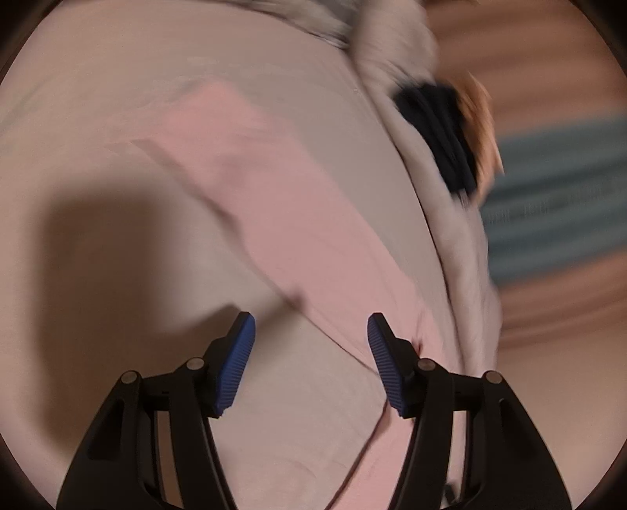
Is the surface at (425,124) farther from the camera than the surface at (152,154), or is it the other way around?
I'd go with the surface at (425,124).
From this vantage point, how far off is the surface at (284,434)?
Maybe 3.6 inches.
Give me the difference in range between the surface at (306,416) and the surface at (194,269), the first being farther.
The surface at (306,416) is farther by 0.8 inches.
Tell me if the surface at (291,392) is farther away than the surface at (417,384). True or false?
True
